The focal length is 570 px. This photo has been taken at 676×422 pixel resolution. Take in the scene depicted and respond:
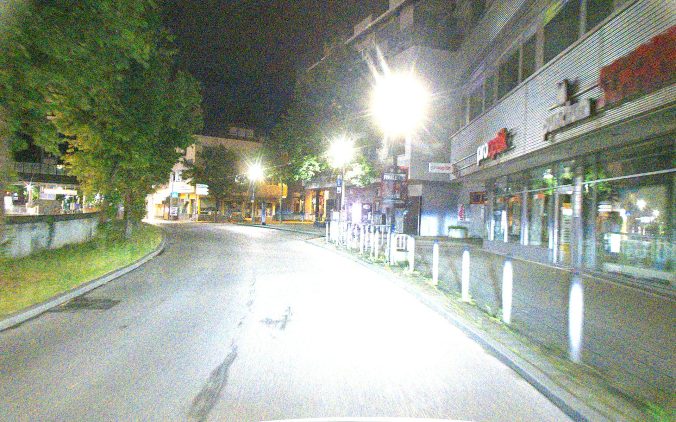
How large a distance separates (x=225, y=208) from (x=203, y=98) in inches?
1888

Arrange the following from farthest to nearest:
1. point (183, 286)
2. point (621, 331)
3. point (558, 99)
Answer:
1. point (558, 99)
2. point (183, 286)
3. point (621, 331)

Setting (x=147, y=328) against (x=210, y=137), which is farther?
(x=210, y=137)

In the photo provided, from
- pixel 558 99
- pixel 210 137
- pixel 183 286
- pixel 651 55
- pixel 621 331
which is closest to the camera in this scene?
pixel 621 331

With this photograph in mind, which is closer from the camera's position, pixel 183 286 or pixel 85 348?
pixel 85 348

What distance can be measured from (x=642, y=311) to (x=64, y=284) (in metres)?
9.88

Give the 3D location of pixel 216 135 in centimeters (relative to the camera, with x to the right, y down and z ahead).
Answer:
(-1527, -821, 6812)

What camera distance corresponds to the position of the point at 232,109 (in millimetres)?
73242

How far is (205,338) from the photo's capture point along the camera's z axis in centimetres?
705

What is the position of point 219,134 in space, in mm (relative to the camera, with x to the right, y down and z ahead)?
(-14996, -8489, 68733)

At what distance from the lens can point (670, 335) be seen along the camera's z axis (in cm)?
705

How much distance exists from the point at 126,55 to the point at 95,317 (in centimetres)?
439

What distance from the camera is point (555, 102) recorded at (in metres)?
13.5

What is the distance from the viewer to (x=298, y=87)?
1489 inches

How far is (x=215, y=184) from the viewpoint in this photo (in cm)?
6241

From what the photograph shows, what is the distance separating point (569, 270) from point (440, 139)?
21.0m

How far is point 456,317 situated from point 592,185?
29.2 feet

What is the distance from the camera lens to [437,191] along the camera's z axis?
35078 millimetres

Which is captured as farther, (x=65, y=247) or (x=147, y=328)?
(x=65, y=247)

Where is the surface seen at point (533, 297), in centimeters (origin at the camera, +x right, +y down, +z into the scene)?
(331, 150, 992)

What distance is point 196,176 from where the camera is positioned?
62916mm

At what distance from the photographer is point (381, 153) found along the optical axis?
3798 cm

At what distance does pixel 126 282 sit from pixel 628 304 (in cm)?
958
